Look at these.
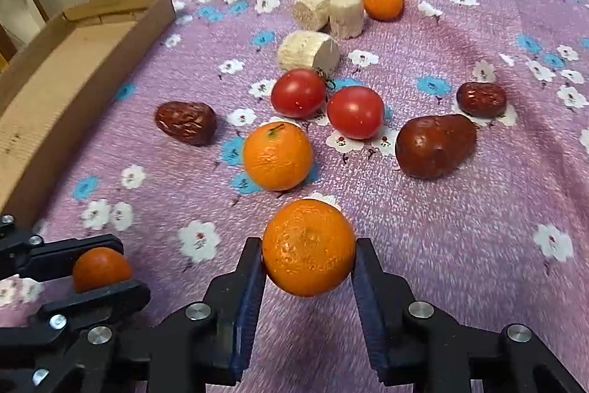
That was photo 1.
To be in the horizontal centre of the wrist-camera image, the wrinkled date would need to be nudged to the right.
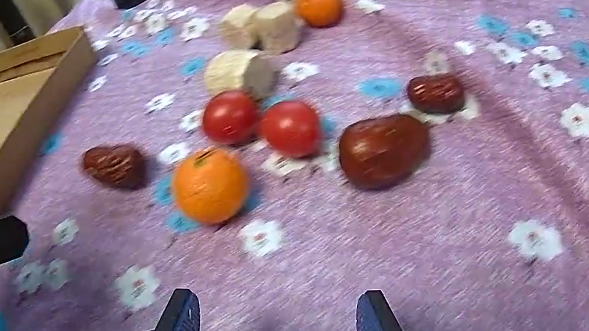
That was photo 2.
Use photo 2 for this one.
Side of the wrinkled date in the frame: left.
